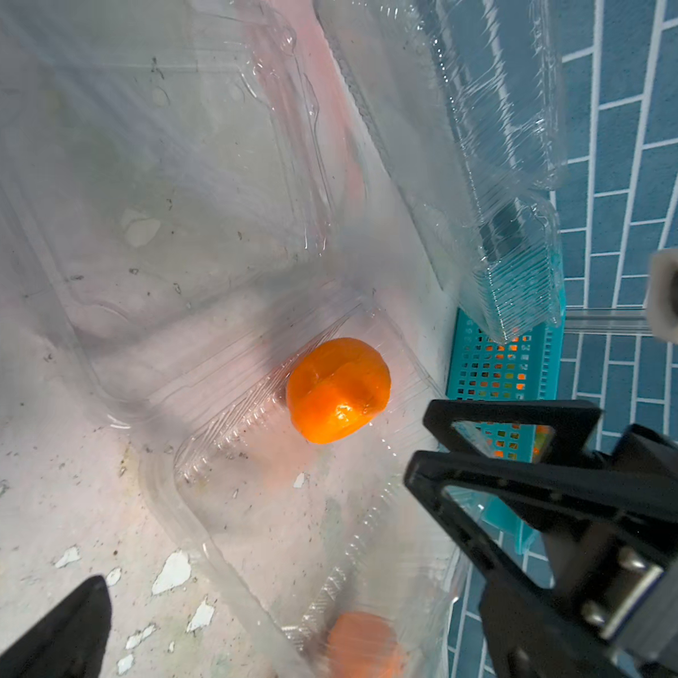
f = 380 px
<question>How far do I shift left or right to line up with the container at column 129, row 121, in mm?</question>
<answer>66 millimetres left</answer>
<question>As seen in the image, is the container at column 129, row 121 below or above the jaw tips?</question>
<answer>above</answer>
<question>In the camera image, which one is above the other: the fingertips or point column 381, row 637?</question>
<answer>the fingertips</answer>
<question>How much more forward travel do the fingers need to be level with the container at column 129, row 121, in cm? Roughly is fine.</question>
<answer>11 centimetres</answer>
